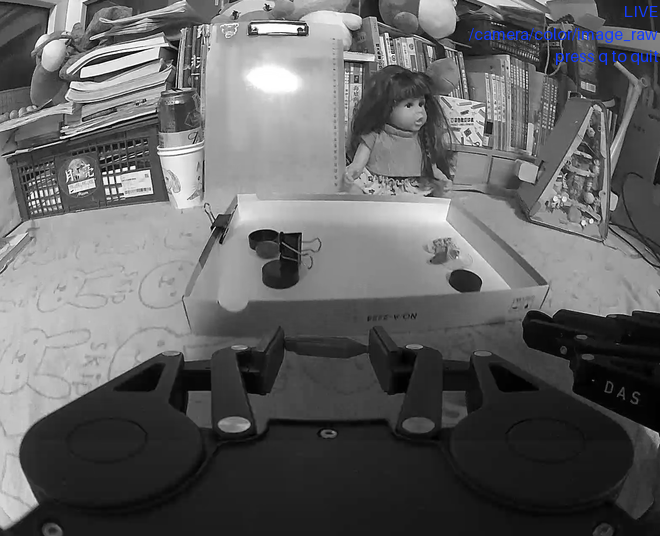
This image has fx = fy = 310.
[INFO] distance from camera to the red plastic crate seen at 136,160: 433 millimetres
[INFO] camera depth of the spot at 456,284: 284 millimetres
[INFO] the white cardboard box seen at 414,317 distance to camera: 224 millimetres
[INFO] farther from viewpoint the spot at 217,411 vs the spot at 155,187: the spot at 155,187
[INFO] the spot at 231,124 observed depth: 436 millimetres
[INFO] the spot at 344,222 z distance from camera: 394 millimetres
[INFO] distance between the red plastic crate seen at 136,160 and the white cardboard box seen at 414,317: 490 millimetres
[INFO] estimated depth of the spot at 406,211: 420 millimetres
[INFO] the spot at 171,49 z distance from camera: 377 millimetres
